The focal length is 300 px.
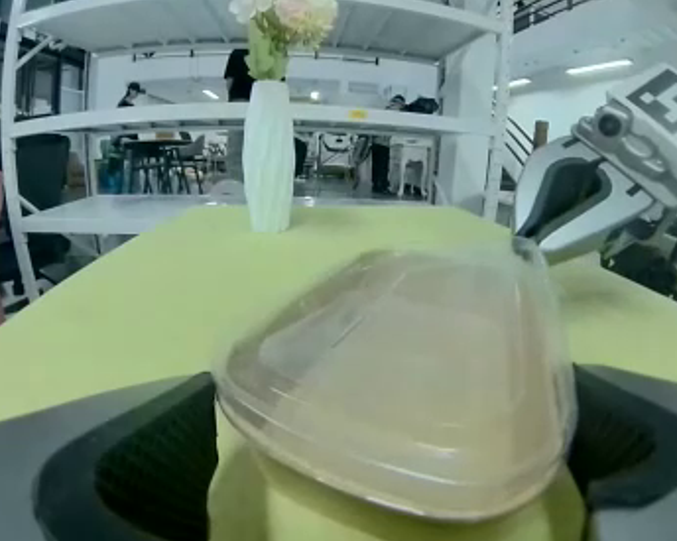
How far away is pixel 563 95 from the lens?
3.805 metres

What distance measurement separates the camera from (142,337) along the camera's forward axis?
0.189 meters

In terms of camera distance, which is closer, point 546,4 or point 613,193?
point 613,193

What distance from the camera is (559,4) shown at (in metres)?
2.624

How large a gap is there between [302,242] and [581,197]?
1.034 ft

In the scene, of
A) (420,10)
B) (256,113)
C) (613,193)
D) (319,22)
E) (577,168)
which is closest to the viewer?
(613,193)

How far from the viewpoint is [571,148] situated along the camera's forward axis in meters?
0.175

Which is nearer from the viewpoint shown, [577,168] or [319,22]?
[577,168]

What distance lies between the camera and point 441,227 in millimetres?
486

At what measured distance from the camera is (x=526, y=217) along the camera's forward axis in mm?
169

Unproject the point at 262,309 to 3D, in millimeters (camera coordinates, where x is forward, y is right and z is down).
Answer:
(228, -58, 30)

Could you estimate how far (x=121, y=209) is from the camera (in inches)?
46.88

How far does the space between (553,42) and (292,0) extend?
551.9cm

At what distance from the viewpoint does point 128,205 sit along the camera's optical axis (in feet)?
4.128

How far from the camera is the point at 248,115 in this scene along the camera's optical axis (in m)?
0.367

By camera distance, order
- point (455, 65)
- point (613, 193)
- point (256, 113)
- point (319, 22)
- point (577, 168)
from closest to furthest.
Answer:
point (613, 193), point (577, 168), point (319, 22), point (256, 113), point (455, 65)

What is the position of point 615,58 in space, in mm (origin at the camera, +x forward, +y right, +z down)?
(2517, 3981, -3040)

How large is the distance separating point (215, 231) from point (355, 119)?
0.712 metres

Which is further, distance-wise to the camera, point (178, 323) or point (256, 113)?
point (256, 113)

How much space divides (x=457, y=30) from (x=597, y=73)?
15.835 feet

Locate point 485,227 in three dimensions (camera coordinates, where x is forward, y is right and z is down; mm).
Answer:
(494, 266, -76)

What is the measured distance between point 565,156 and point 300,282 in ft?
0.816

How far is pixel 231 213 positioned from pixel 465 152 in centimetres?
131.4
